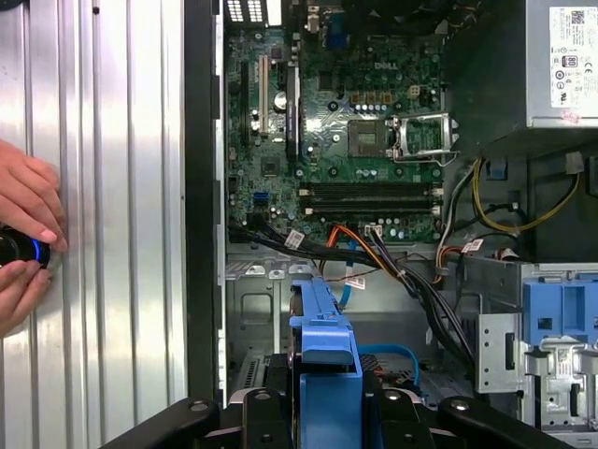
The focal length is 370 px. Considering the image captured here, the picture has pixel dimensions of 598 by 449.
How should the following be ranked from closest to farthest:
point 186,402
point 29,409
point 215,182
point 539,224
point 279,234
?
point 186,402
point 215,182
point 279,234
point 539,224
point 29,409

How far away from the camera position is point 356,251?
37.7 cm

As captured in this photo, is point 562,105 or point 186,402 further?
point 562,105

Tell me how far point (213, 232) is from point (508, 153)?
32.1cm

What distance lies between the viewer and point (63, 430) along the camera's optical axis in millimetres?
434

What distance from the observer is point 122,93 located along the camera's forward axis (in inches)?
17.14

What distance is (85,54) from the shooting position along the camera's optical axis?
1.425 feet

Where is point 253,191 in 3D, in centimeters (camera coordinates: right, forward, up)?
(-4.8, 41.9, 4.2)

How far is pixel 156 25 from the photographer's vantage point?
1.431 feet

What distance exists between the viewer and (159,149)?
1.431ft

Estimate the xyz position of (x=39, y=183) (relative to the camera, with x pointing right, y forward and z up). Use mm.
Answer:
(-281, 401, 49)

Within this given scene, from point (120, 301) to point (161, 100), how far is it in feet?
0.794

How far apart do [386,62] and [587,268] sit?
0.948ft

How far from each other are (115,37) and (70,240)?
0.807 ft

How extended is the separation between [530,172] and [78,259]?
1.779 ft

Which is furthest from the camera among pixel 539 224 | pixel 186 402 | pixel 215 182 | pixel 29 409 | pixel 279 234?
pixel 29 409

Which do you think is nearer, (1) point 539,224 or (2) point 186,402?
(2) point 186,402

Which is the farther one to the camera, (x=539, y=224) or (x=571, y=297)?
(x=539, y=224)

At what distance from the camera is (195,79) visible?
0.857 ft

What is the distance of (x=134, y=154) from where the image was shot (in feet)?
1.429

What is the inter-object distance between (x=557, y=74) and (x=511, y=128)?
48 mm

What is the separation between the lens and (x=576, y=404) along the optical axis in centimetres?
28.4

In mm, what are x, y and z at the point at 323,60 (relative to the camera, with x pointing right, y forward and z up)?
(31, 421, 192)
